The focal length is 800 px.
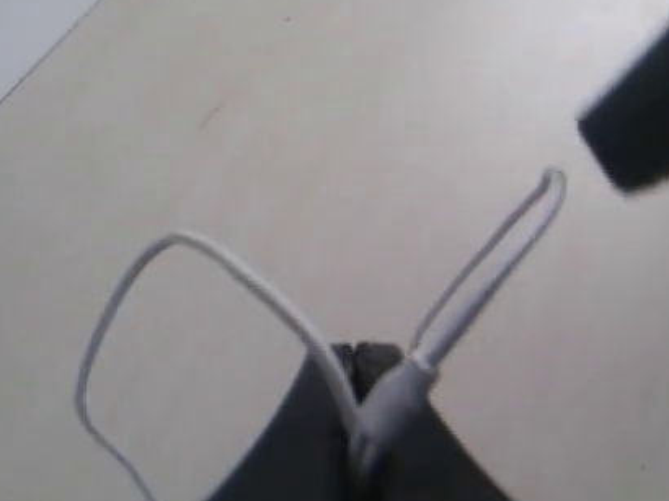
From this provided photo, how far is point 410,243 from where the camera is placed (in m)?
0.535

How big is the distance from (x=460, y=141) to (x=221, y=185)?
0.179 meters

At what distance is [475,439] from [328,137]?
0.236 m

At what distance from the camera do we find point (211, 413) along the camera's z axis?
466 mm

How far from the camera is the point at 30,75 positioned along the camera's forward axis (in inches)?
23.45

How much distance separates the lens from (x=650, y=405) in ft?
1.592

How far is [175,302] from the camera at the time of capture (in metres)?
0.502

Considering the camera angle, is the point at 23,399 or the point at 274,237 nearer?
the point at 23,399

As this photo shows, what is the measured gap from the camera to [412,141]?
0.584 meters

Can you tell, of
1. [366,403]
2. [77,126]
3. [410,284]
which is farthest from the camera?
[77,126]

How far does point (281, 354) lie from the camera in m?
0.488

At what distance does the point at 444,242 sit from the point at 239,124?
0.173 metres

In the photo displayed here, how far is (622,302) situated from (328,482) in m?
0.478

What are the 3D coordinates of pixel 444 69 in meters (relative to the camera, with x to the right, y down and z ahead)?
(0.087, -0.143, 0.626)

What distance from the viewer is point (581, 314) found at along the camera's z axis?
1.692ft

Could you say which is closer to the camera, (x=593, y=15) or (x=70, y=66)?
(x=70, y=66)

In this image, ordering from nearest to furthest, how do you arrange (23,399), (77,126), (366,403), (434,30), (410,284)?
1. (366,403)
2. (23,399)
3. (410,284)
4. (77,126)
5. (434,30)

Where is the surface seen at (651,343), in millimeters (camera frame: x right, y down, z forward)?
(198, 58, 507)

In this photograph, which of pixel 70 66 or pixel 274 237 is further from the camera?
pixel 70 66

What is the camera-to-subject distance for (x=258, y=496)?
0.257ft

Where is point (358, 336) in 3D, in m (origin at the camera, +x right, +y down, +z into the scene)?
(0.015, 0.053, 0.497)

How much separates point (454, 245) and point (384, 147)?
0.308 ft

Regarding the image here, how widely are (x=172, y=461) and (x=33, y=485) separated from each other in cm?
7.2
